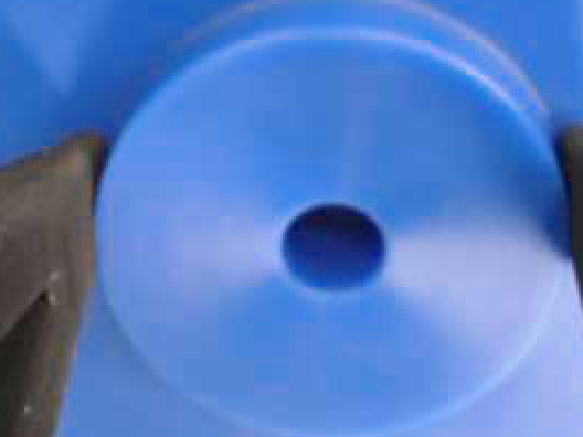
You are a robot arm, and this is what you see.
Query: Judge whether the large gear near (332, 246) lies more than 30 cm away from the camera.
Result: Nope
Query: Judge whether the spot at (407, 268) lies more than 30 cm away from the camera.
Result: Nope
Query: Judge whether the spot at (5, 305) lies more than 30 cm away from the camera.
Result: Nope
Query: Judge whether the spot at (533, 23) lies more than 40 cm away from the camera.
Result: Nope
Query: Judge whether the spot at (462, 16) lies more than 9 cm away from the camera.
Result: Yep
Query: Judge whether the spot at (336, 151) lies more than 6 cm away from the camera.
Result: Yep
Query: What depth would a depth sensor at the camera report for the spot at (577, 219)?
Result: 15.9 cm
Query: What distance separates the spot at (120, 424) from the camera?
Result: 18.3 cm
